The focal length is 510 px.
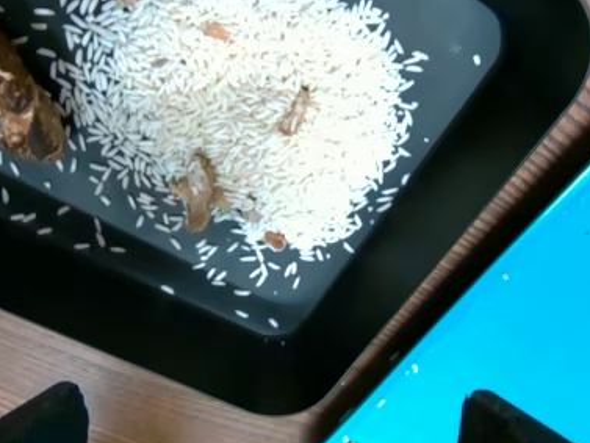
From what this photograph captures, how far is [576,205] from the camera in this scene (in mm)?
217

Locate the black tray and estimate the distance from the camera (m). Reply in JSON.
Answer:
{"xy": [525, 55], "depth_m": 0.178}

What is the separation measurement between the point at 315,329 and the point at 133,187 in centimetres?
10.1

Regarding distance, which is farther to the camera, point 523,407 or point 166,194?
point 523,407

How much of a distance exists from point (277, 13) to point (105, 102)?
71 mm

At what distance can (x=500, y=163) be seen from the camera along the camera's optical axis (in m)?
0.171

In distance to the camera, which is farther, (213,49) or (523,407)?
(523,407)

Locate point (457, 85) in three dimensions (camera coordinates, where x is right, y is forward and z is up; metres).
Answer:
(0.060, 0.192, 0.050)

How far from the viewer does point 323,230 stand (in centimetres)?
21.5

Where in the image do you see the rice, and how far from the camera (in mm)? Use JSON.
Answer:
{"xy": [241, 88], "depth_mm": 185}

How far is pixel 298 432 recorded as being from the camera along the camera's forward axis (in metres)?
0.274

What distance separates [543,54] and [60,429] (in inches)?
6.80

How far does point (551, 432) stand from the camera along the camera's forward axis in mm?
76

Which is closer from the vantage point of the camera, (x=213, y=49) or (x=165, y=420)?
(x=213, y=49)

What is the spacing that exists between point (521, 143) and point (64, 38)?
0.160 meters

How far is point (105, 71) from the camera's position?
182 mm

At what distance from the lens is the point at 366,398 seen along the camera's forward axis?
0.796 feet

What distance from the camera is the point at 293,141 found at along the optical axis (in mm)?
195

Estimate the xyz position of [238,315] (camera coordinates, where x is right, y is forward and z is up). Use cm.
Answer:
(-2.6, 23.4, -4.3)
